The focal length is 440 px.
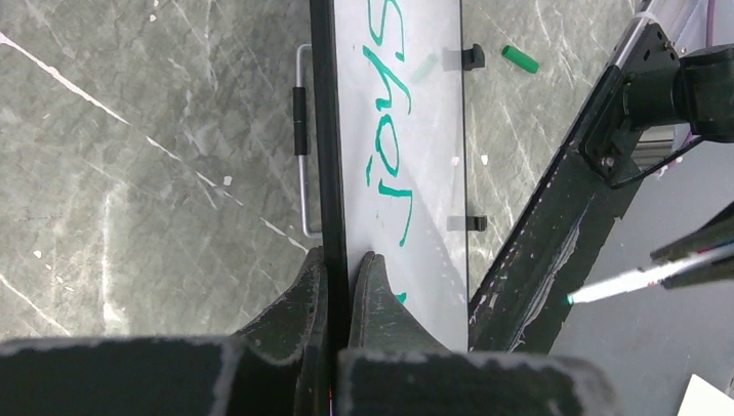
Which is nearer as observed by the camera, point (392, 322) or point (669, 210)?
point (392, 322)

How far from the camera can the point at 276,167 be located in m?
0.346

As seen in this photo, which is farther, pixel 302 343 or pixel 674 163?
pixel 674 163

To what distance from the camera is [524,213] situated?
0.465 m

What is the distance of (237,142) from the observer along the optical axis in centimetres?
33.2

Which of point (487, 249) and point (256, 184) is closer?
point (256, 184)

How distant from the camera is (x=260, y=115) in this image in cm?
33.8

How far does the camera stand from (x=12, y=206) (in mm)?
275

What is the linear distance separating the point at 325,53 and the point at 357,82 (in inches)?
0.77

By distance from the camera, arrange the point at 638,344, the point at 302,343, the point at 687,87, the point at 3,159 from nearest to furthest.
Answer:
the point at 302,343
the point at 3,159
the point at 687,87
the point at 638,344

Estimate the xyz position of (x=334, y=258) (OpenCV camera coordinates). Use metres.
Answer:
(-0.009, 0.014, 0.122)

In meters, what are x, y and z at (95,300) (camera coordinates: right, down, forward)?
(-0.183, 0.063, 0.298)

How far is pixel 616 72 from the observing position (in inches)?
19.83

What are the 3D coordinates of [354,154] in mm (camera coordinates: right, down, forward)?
(-4, -16, 132)

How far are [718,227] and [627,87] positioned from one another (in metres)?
0.347

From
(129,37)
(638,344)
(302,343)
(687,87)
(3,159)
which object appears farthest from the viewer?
(638,344)

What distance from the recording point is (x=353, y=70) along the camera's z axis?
0.433ft

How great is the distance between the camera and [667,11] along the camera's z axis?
54.5cm

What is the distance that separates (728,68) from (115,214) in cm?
51.8

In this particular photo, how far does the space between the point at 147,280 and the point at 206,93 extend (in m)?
0.139

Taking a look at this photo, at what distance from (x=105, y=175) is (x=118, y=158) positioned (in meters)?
0.014

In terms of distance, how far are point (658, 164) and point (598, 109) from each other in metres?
0.116

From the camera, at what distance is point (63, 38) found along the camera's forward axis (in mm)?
281
